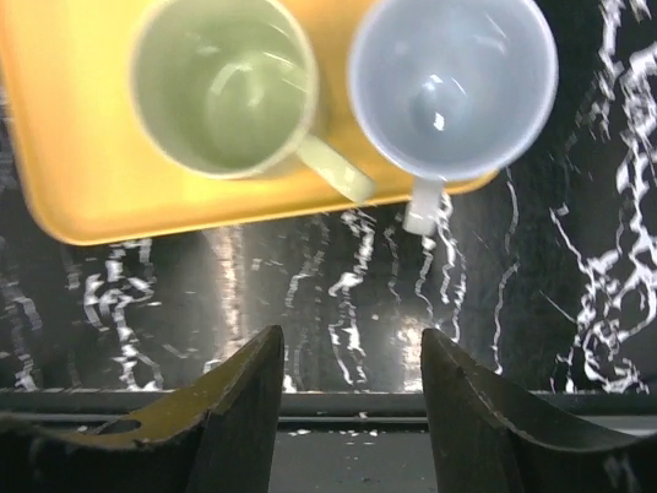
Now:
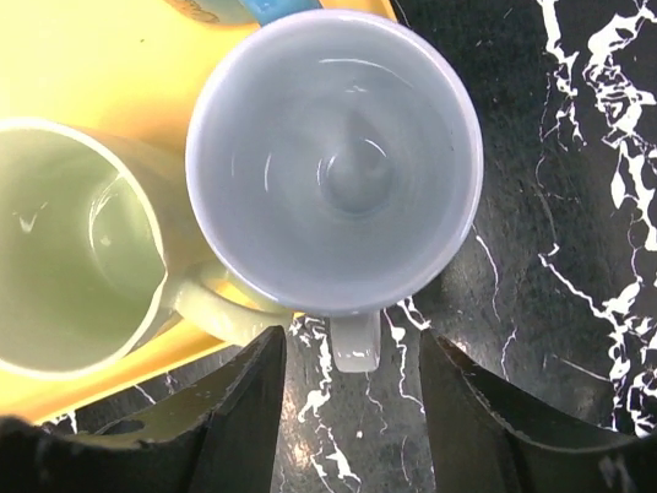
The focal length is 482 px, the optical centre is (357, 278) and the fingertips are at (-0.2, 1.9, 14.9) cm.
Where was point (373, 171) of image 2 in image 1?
[451, 104]
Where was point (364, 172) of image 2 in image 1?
[444, 103]
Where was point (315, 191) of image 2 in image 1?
[405, 108]
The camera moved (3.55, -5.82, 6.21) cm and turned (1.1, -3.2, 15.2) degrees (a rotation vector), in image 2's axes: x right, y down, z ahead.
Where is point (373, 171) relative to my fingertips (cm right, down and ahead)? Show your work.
Same point in image 1: (451, 104)
Lens distortion: small
Corrected for the turn = (451, 104) rotated by (-1.1, 3.2, -15.2) degrees = (430, 91)
Shift in y = 91 - 171 = -80 px
Pixels from centre = 91 - 278 = -187 px
Depth = (focal length · move down - pixels from centre · move ahead) / shift = (482 · (-5.82) - (-187) · 6.21) / (-80) = (-2805.24 - (-1161.27)) / (-80) = -1643.97 / (-80) = 20.5 cm
Right of the camera = (x - centre x) · depth / focal length = (373 - 357) · 20.5 / 482 = 0.7 cm
Down from the camera = (y - centre y) · depth / focal length = (171 - 278) · 20.5 / 482 = -4.6 cm
From the fingertips = (right, down, depth) - fingertips = (0.7, -4.6, 20.5) - (-0.2, 1.9, 14.9) = (0.9, -6.5, 5.6) cm
Between the fingers? no
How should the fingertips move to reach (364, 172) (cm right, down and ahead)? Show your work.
Same point in image 1: (444, 103)
Lens distortion: small
Corrected for the turn = (444, 103) rotated by (-1.1, 3.2, -15.2) degrees = (423, 92)
Shift in y = 92 - 172 = -80 px
Pixels from centre = 92 - 278 = -186 px
Depth = (focal length · move down - pixels from centre · move ahead) / shift = (482 · (-5.82) - (-186) · 6.21) / (-80) = (-2805.24 - (-1155.06)) / (-80) = -1650.18 / (-80) = 20.6 cm
Right of the camera = (x - centre x) · depth / focal length = (364 - 357) · 20.6 / 482 = 0.3 cm
Down from the camera = (y - centre y) · depth / focal length = (172 - 278) · 20.6 / 482 = -4.5 cm
From the fingertips = (right, down, depth) - fingertips = (0.3, -4.5, 20.6) - (-0.2, 1.9, 14.9) = (0.5, -6.4, 5.7) cm
Between the fingers? no
